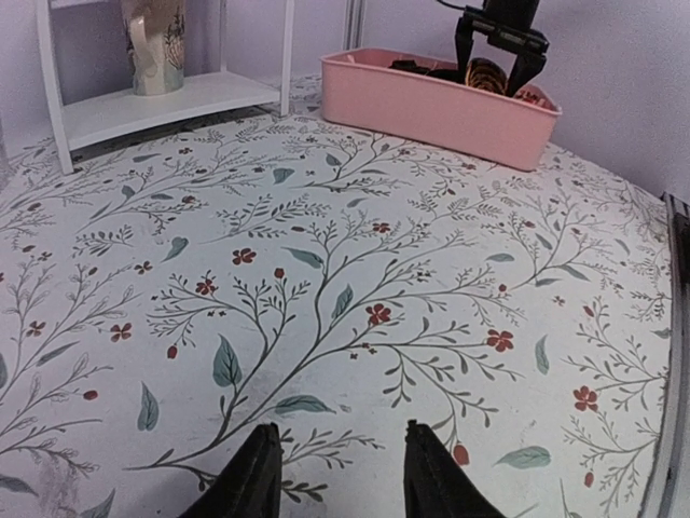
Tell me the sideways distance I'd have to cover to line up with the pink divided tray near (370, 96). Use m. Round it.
Right 0.03 meters
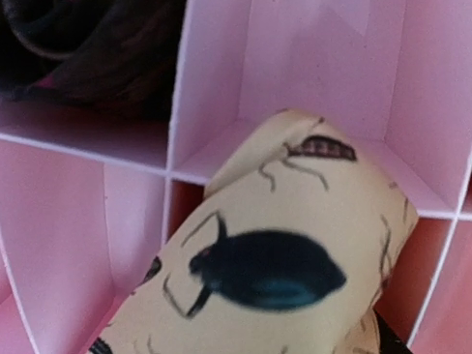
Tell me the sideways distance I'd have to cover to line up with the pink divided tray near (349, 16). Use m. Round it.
Right 0.03 meters
